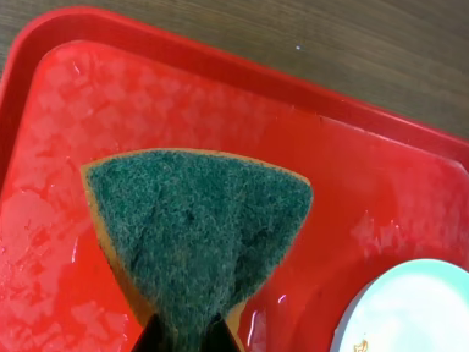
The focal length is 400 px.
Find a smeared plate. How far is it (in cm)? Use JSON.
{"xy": [428, 351], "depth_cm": 29.4}
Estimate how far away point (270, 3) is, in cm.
31.5
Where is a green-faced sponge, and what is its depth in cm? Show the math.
Pixel: (200, 210)
Endpoints: (91, 212), (248, 297)
Apparent span = √((248 - 91)² + (297 - 212)²) = 179 px
Actual span ≈ 4.2 cm
Depth = focal length × actual span / apparent span = 400 × 4.2 / 179 = 9.4 cm
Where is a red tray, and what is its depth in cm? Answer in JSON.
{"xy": [112, 88], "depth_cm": 24.8}
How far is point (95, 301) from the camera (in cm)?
21.9
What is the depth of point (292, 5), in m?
0.322
